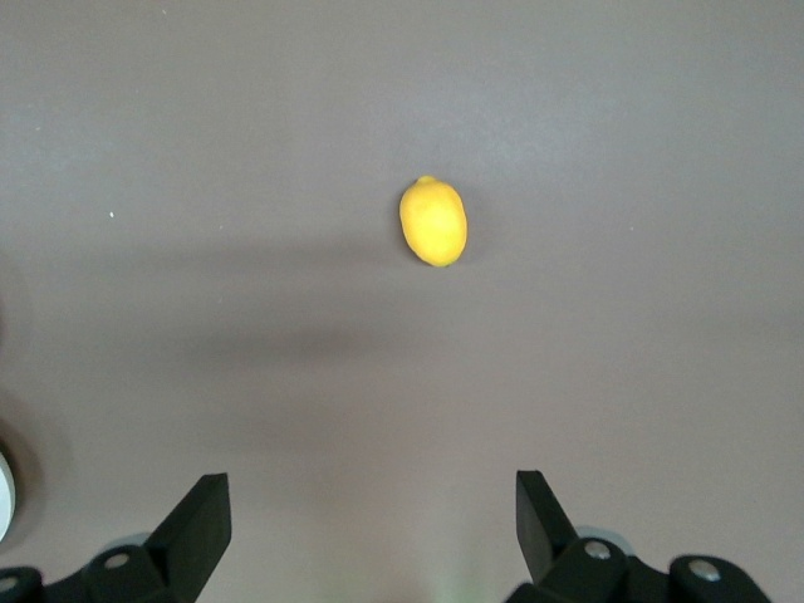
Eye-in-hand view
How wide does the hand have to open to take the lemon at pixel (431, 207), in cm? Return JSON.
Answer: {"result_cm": 6.4}
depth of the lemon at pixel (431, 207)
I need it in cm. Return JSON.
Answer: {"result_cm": 48.4}
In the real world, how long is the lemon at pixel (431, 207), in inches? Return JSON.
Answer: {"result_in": 3.7}
